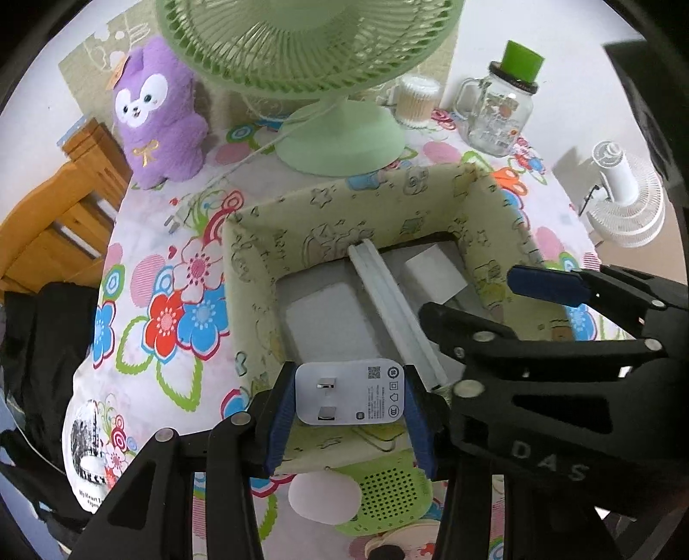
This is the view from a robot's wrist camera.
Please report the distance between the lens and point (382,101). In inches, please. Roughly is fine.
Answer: 13 in
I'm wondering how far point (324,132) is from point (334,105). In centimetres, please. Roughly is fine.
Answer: 4 cm
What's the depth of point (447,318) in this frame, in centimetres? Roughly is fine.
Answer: 10 cm
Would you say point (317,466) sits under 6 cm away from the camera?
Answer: no
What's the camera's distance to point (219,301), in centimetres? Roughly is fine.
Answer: 23 cm
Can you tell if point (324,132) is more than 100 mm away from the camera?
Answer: yes
